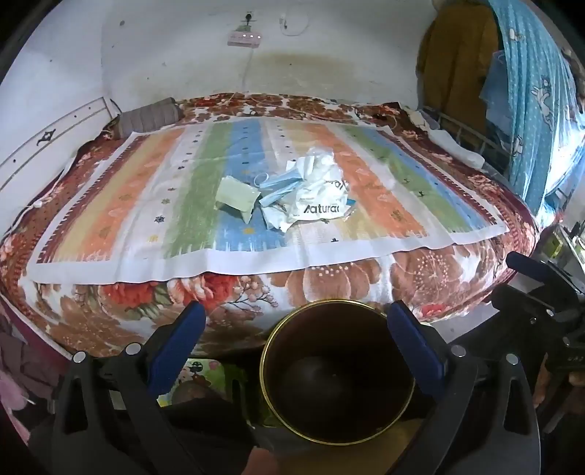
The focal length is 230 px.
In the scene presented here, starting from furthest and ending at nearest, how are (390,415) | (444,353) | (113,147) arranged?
(113,147) → (390,415) → (444,353)

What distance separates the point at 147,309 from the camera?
1.002 feet

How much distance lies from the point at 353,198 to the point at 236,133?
562 millimetres

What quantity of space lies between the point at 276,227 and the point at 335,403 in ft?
1.448

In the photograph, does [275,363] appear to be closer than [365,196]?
Yes

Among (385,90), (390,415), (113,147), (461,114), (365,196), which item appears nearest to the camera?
(390,415)

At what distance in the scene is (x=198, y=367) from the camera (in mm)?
474

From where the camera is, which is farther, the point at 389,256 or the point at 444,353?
the point at 389,256

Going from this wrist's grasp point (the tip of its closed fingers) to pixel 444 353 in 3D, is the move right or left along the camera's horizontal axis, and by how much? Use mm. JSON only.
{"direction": "right", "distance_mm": 56}

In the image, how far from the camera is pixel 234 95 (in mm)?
1089

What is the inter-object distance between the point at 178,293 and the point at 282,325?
171mm

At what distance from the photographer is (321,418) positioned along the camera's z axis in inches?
15.97

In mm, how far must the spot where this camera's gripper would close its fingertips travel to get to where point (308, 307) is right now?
241

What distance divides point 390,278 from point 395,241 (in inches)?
2.93

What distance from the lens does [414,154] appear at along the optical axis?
0.864 metres

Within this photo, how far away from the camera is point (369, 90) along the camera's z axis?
1167 millimetres

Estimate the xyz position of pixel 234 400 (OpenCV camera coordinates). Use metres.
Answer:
(-0.164, 0.421, 0.469)

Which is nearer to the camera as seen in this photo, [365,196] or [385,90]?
[365,196]

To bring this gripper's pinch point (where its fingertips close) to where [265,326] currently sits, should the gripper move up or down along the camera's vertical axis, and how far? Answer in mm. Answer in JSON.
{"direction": "down", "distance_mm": 119}

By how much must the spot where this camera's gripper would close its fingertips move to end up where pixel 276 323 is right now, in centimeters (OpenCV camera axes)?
(-3.5, 11.0, 24.7)

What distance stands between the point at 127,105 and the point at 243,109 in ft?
2.798

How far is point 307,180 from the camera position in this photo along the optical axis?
41.8cm

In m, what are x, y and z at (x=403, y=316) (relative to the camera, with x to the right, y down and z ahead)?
(0.050, 0.035, 0.092)

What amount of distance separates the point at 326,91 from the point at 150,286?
54.79 inches

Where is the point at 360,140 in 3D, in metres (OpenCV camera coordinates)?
(0.276, -0.435, 0.871)

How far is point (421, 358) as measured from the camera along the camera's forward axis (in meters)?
0.070

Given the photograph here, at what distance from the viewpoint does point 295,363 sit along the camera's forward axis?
1.665 ft
